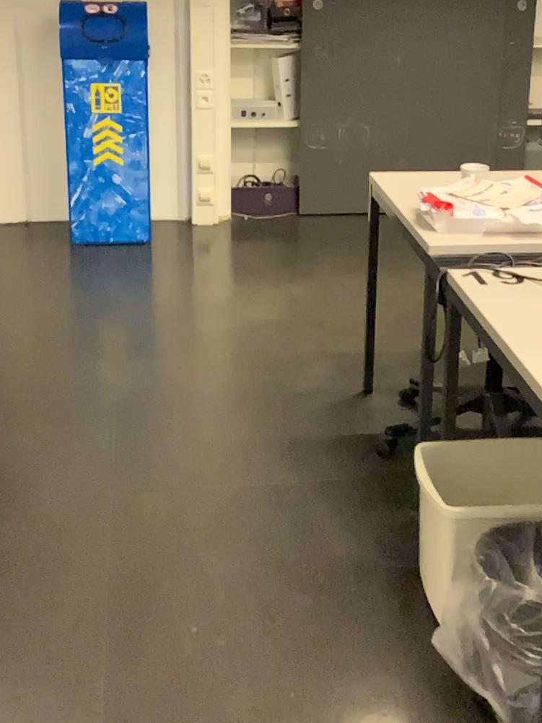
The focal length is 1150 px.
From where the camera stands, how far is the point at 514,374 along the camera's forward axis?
2.12 meters

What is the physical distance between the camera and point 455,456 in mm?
2747

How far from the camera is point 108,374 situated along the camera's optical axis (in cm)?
394

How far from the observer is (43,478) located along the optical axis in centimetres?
325

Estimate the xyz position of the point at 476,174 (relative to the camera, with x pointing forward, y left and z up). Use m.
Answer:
(3.29, -0.60, 0.54)

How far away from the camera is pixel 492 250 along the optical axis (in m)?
2.74

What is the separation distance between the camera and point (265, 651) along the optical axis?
253 centimetres

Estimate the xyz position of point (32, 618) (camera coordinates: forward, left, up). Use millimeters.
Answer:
(2641, 521, -559)

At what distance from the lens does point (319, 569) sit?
9.29 feet

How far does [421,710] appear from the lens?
7.69ft

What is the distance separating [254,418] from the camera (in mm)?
3623

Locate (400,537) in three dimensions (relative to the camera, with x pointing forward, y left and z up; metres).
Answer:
(2.98, -0.33, -0.45)
